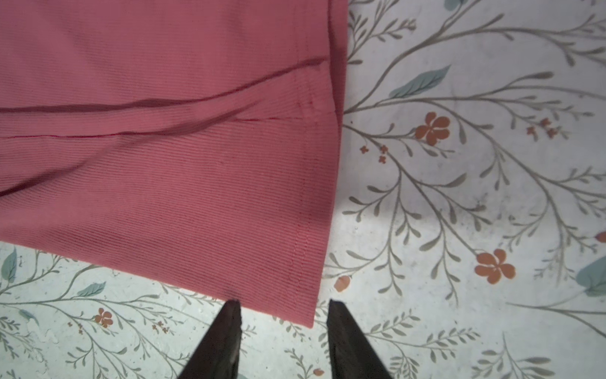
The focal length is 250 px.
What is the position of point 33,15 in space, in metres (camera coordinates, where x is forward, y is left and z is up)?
(0.138, 0.169, 0.102)

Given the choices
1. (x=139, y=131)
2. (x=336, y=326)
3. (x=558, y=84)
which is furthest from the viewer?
(x=139, y=131)

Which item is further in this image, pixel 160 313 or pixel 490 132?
pixel 160 313

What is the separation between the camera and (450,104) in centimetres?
12.8

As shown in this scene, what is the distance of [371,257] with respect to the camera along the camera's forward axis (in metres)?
0.149

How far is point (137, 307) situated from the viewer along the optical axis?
175mm

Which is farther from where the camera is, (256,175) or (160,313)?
(160,313)

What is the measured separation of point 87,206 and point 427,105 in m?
0.213

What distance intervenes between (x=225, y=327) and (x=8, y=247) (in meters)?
0.227

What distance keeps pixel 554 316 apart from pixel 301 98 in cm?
17.1

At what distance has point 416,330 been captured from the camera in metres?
0.155

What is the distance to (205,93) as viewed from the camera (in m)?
0.136

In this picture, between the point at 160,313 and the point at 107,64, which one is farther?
the point at 160,313

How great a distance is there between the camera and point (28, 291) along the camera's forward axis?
0.611 ft

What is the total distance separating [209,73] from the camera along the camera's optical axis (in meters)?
0.134

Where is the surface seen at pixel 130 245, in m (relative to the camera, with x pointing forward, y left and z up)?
(0.161, 0.115, -0.034)

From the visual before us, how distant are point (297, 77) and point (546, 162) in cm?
12.8

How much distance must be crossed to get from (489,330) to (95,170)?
9.71 inches

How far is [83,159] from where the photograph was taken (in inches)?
5.84

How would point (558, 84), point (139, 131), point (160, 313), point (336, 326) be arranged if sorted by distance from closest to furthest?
point (336, 326) → point (558, 84) → point (139, 131) → point (160, 313)

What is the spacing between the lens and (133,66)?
0.450 ft

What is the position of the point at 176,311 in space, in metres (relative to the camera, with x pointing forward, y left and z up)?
(0.172, 0.088, -0.079)

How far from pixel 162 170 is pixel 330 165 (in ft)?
0.331
